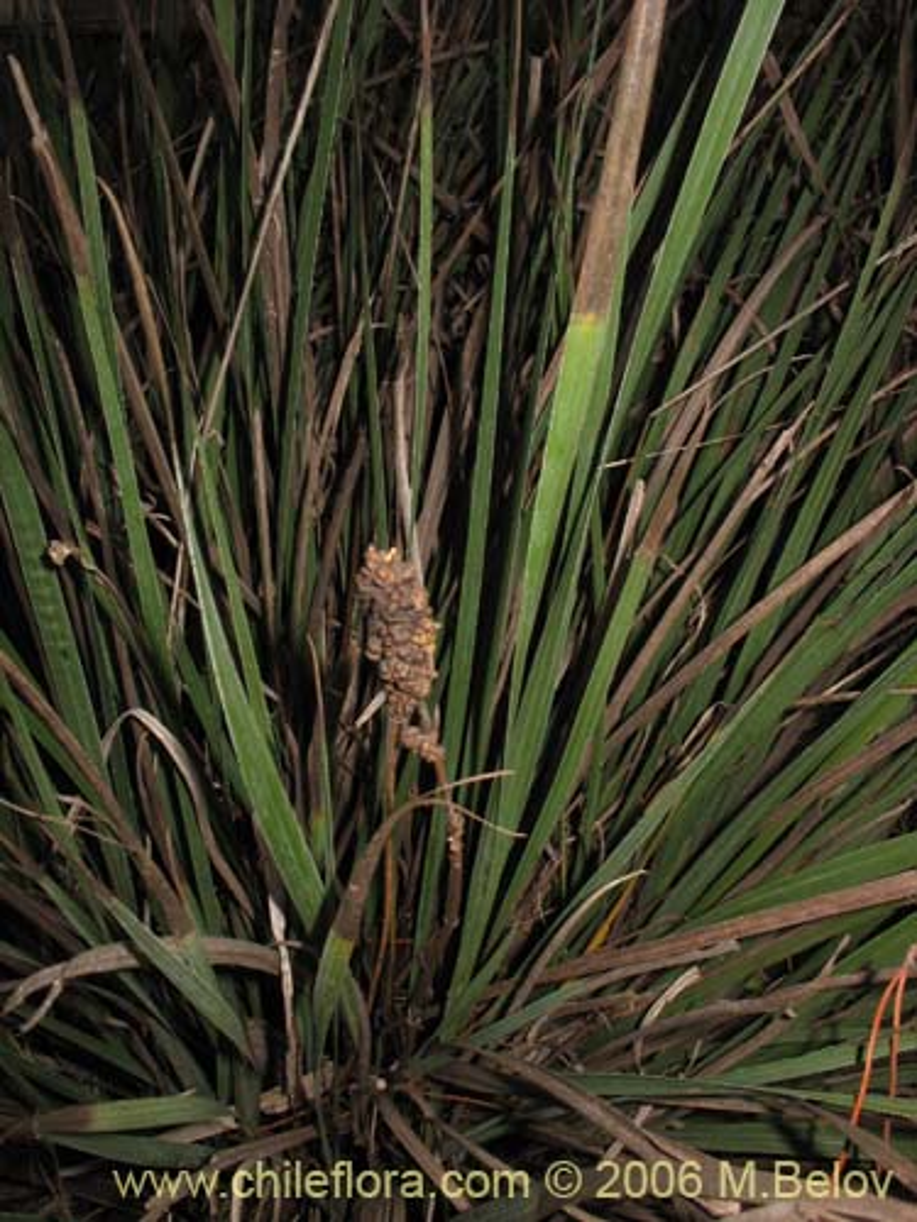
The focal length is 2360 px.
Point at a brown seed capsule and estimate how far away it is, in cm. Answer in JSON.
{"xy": [399, 636], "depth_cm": 97.5}
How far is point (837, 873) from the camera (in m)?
1.16
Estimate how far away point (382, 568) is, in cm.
96.8
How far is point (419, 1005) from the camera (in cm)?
127.0
